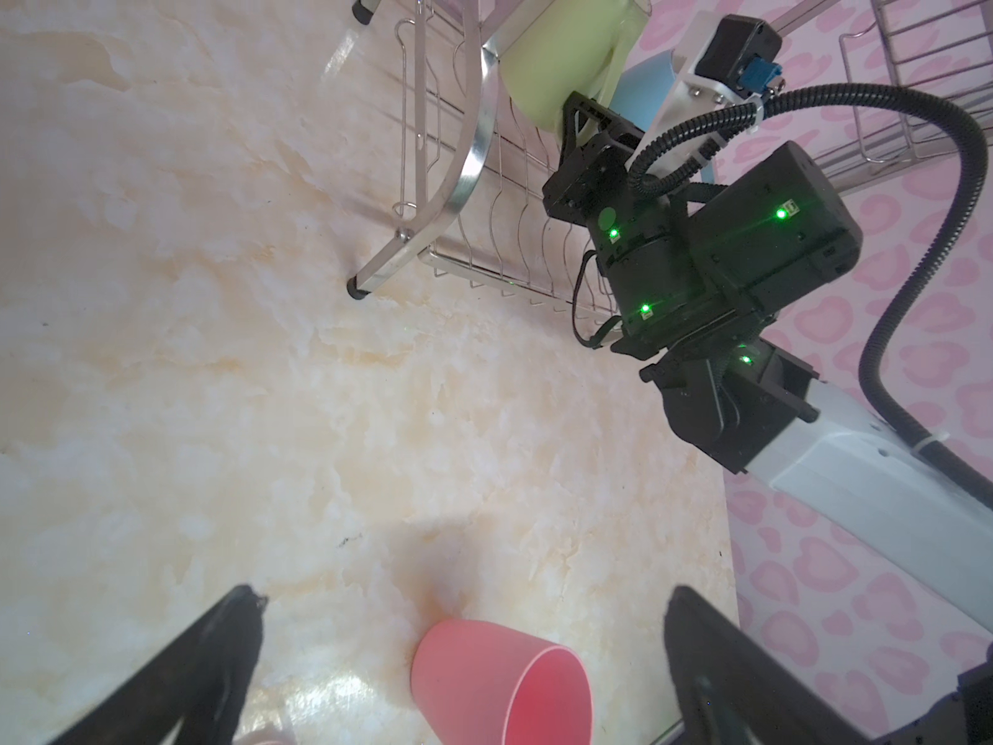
Imagine walking toward the camera from a point far beyond both objects along its line of sight. Which would you reach second, the green mug or the pink tumbler?
the pink tumbler
Scanning the gripper left-to-right across the camera view, does it line up with the green mug before or after crossing where it is now?
after
Would the pink tumbler need a longer hook than the green mug to pull it in to the camera?
no
